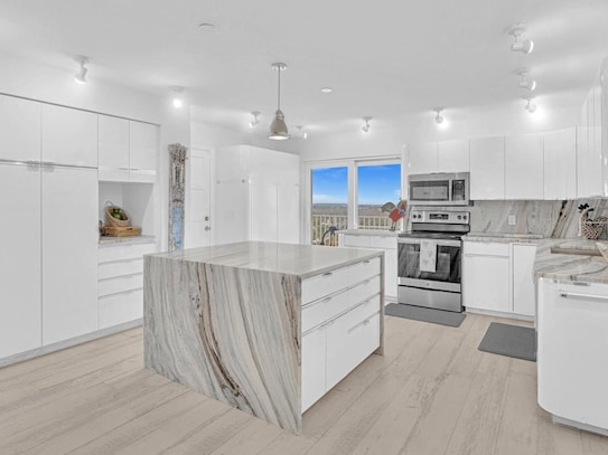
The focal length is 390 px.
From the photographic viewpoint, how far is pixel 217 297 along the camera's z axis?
2.55 meters

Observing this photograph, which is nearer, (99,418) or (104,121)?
(99,418)

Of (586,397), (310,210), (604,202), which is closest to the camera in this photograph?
(586,397)

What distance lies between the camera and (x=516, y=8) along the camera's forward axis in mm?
2279

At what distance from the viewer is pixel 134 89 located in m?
4.00

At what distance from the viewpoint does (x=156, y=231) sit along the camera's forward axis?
4.29 meters

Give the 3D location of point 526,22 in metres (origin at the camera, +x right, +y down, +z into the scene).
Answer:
(1.44, -1.32, 2.46)

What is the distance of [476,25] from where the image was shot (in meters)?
2.51

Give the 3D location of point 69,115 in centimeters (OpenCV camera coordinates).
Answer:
(-213, -102, 350)

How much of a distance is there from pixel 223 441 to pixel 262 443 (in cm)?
22

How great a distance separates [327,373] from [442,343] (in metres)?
1.60

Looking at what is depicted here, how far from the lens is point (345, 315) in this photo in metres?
2.76

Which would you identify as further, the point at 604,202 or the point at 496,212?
the point at 496,212

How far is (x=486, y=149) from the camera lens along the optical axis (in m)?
4.72

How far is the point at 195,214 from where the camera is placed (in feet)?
18.2

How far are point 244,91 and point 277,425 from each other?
3.14m

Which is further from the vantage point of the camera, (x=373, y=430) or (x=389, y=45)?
(x=389, y=45)

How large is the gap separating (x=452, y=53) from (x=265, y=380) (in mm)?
2739

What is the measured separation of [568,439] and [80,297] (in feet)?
12.7

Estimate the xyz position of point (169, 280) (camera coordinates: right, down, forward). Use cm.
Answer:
(-98, 38, 284)

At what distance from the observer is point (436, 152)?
5055 mm

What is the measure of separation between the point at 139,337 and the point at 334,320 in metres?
2.29

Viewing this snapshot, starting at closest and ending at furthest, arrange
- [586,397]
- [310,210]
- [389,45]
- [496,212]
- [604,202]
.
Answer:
[586,397], [389,45], [604,202], [496,212], [310,210]
